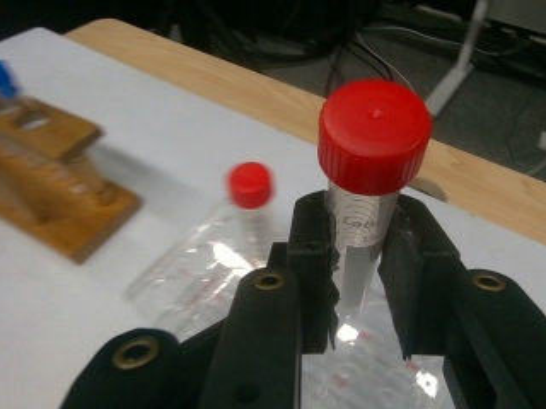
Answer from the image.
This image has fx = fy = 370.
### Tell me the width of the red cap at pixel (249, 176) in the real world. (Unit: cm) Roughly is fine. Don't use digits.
two centimetres

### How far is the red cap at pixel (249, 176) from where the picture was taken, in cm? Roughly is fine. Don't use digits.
sixteen centimetres

